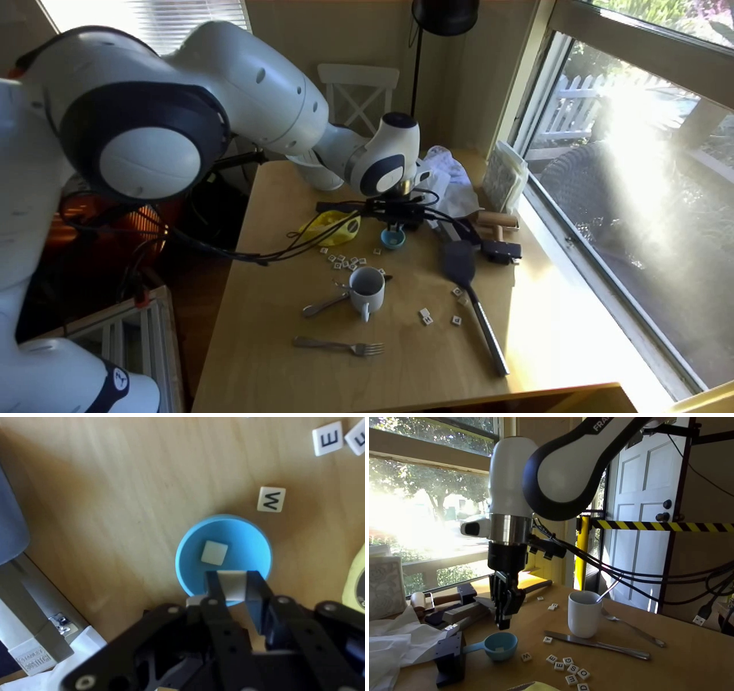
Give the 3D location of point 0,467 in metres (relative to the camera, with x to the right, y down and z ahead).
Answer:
(-0.128, -0.060, 0.197)

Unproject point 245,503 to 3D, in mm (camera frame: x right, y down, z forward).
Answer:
(48, -39, 216)

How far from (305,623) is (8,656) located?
27.5cm

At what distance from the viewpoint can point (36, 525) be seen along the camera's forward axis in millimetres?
227

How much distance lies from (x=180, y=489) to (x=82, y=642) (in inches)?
6.67

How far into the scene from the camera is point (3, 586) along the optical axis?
211 millimetres

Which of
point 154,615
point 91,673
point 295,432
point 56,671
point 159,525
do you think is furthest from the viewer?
point 56,671

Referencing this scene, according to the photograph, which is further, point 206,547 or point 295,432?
point 206,547

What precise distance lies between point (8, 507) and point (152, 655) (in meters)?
0.16

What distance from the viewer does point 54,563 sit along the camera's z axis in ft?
0.80

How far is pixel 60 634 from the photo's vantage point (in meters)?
0.23

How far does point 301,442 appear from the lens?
19.7cm

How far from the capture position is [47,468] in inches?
8.19

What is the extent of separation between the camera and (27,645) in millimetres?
215

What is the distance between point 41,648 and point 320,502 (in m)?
0.24

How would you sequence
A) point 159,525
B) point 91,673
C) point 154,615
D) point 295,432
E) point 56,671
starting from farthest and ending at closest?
point 56,671 > point 159,525 > point 295,432 > point 154,615 > point 91,673

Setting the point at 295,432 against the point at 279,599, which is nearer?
the point at 279,599

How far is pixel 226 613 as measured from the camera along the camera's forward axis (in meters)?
0.12

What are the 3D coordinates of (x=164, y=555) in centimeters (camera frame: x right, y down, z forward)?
(-1.5, 0.2, 23.7)

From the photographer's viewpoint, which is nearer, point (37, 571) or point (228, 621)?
point (228, 621)

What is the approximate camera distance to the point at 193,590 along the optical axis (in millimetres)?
213

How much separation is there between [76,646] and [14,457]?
0.565ft

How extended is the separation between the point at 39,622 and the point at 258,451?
0.21m
